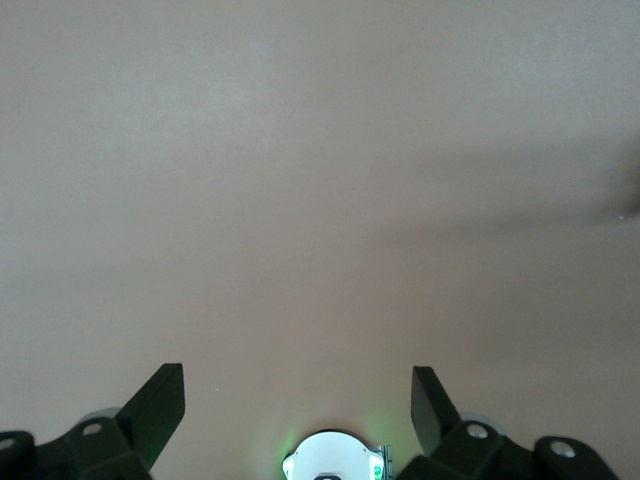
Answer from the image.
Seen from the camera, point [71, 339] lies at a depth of 675 mm.
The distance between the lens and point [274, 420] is 699 mm.
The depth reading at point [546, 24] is 503 mm.
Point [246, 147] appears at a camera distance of 562 mm.
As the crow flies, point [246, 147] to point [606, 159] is 513 mm.
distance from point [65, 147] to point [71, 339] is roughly 332 mm
